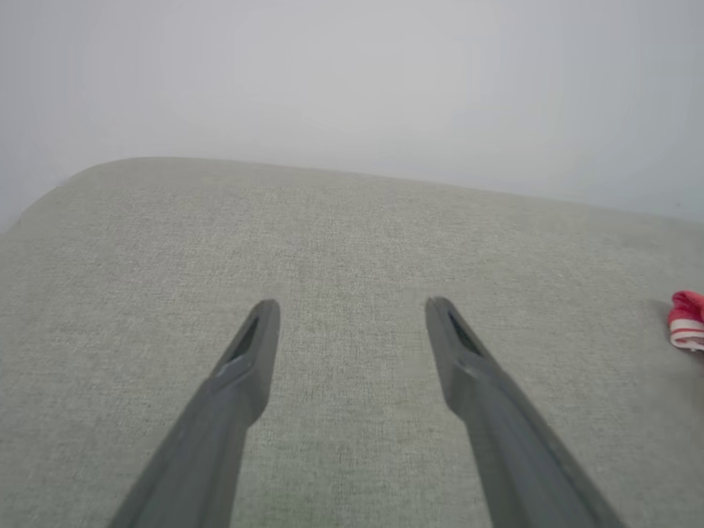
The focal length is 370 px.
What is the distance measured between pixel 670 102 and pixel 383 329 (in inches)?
25.13

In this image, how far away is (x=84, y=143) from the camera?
1.763 ft

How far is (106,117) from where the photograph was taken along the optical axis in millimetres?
514

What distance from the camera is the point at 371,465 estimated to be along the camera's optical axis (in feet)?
0.562

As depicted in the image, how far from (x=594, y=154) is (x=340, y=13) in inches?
18.06

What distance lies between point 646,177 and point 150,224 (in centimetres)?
76.5

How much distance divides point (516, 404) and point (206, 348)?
0.182m

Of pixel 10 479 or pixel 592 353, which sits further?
pixel 592 353

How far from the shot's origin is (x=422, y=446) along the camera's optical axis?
179 millimetres

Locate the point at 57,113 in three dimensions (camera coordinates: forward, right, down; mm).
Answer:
(507, -426, -218)

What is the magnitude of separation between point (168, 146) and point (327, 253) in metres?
0.406

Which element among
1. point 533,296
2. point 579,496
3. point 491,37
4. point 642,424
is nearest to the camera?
point 579,496

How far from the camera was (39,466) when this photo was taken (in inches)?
6.17

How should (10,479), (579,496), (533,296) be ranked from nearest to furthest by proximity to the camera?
(579,496) < (10,479) < (533,296)

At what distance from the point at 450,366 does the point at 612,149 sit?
68.0cm

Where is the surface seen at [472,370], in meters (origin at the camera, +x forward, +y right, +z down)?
(0.076, 0.025, 0.022)

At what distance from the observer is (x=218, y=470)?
67 millimetres

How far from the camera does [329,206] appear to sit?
34.5 centimetres

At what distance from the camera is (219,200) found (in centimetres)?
33.8

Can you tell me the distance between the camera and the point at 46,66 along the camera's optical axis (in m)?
0.468

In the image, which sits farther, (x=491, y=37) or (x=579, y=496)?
(x=491, y=37)

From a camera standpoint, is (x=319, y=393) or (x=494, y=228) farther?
(x=494, y=228)

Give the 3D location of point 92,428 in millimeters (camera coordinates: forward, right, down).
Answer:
(171, -123, 78)
